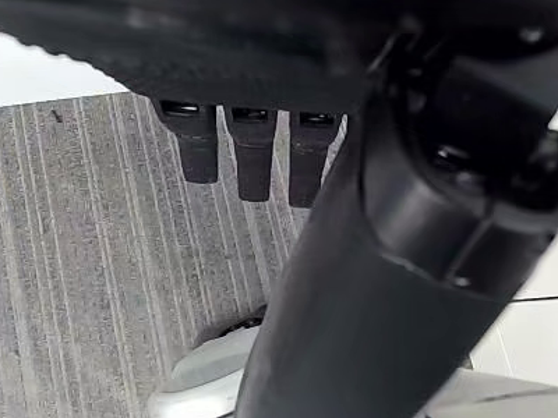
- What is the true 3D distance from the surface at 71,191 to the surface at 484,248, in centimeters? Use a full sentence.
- A string stretched from the surface at 71,191 to the surface at 484,248 would measure 64.6 cm.
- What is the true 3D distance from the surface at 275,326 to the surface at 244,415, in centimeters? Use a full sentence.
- A string stretched from the surface at 275,326 to the surface at 244,415 would measure 2.4 cm.
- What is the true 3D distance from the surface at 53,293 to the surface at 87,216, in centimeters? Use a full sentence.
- A string stretched from the surface at 53,293 to the surface at 87,216 would measure 10.8 cm.
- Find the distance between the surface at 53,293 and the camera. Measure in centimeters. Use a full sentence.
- The surface at 53,293 appears at a camera distance of 58.7 cm.
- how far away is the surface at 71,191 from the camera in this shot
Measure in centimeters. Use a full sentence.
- The estimated depth of the surface at 71,191 from the camera is 61.5 cm.
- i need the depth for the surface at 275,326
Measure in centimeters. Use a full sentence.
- Measured from the camera, the surface at 275,326 is 7.2 cm away.
